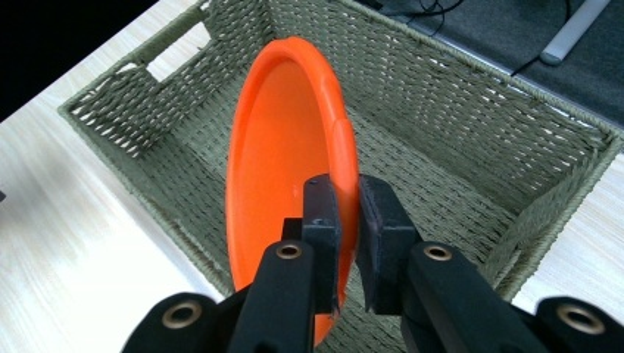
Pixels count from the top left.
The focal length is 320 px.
Operator: From this vantage point, how far off is the spot at pixel (511, 177) in inches? Digits only.
Robot: 12.6
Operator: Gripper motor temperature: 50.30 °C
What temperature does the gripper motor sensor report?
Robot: The gripper motor sensor reports 50.30 °C.
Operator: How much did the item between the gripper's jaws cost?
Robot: The photo can't show its price, so I can't tell.
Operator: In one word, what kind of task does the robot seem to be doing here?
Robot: Placing
Operator: Say which is more distant from the camera: the basket seen at (477, 94) or the spot at pixel (240, 47).
Robot: spot at pixel (240, 47)
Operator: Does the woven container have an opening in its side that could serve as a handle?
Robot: Yes, it does.
